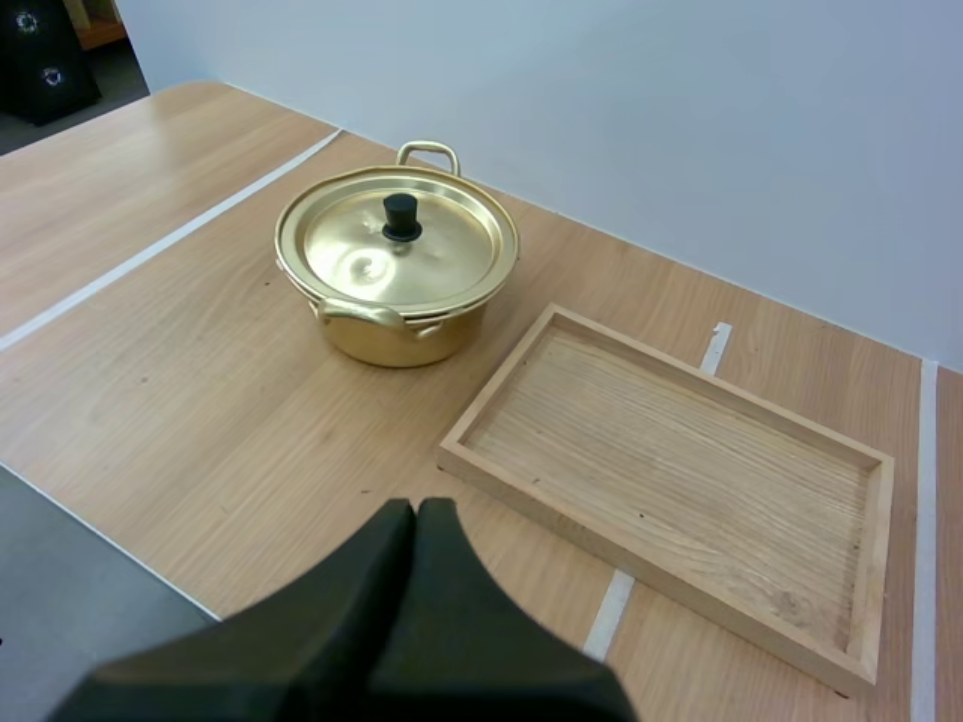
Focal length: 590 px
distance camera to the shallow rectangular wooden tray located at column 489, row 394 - 38.8 cm.
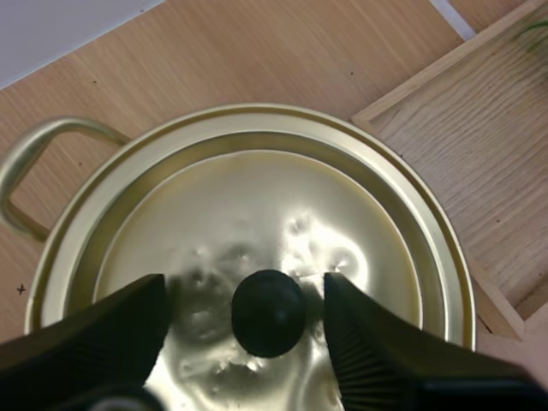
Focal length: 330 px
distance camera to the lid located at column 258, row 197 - 13.9 cm.
